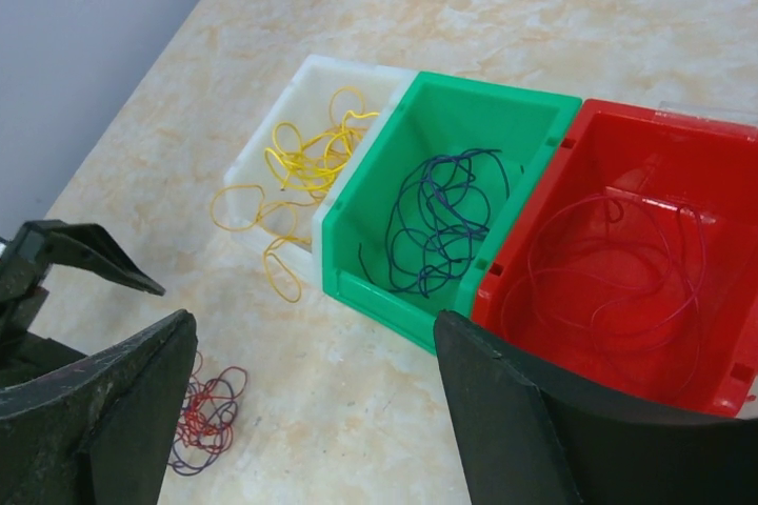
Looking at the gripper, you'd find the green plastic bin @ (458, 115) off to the right in this shot.
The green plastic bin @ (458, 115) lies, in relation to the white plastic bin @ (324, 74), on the right side of it in the image.
